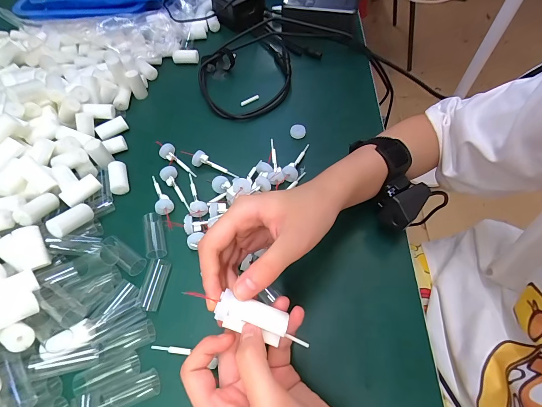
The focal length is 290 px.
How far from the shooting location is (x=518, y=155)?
27.2 centimetres

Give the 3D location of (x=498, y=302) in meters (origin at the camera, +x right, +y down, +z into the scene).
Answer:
(0.292, 0.128, 0.373)

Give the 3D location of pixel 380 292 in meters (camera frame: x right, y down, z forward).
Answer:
(0.109, 0.089, 0.290)

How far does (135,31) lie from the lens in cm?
47.7

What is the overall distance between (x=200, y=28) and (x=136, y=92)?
0.177 metres

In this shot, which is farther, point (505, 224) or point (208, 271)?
point (505, 224)

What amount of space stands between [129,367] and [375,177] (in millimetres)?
287

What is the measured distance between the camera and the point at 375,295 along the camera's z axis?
0.289m

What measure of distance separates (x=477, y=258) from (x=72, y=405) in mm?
506

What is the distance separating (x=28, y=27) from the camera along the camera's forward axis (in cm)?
53.0

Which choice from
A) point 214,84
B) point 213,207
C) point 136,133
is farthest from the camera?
point 214,84

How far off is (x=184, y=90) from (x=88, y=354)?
408 millimetres

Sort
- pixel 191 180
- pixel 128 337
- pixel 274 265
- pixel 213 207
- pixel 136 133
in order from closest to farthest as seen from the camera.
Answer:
pixel 274 265, pixel 128 337, pixel 213 207, pixel 191 180, pixel 136 133

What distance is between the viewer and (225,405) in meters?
0.183

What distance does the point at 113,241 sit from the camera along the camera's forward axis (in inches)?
12.36

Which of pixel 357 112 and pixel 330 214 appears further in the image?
pixel 357 112

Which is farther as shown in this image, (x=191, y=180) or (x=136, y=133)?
(x=136, y=133)

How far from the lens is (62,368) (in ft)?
0.821

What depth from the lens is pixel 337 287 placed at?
0.959ft

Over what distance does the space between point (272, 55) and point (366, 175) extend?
0.351 meters

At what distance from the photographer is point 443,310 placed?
0.409m

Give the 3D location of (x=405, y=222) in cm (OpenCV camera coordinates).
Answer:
(13.3, 1.9, 28.7)

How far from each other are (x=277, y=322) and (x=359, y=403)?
12.8 centimetres
